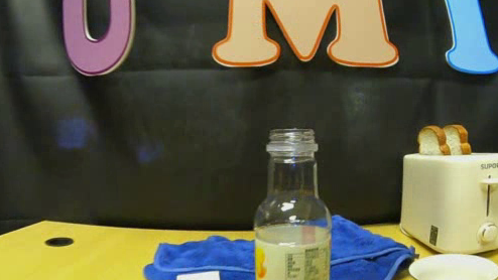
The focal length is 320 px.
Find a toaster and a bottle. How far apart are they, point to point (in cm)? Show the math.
Toaster: pixel (457, 185), depth: about 37.6 cm
Bottle: pixel (291, 218), depth: about 21.8 cm
Gap in the image plane: about 23.7 cm
Depth gap = 37.6 - 21.8 = 15.8 cm
Straight-line distance = sqrt(gap in the image plane^2 + depth gap^2) = sqrt(23.7^2 + 15.8^2) = 28.5 cm
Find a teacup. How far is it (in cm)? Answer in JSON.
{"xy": [453, 278], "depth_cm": 24.1}
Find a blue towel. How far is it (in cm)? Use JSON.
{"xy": [207, 266], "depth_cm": 35.2}
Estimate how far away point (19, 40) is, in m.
0.510
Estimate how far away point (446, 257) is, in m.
0.264
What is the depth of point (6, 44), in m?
0.504
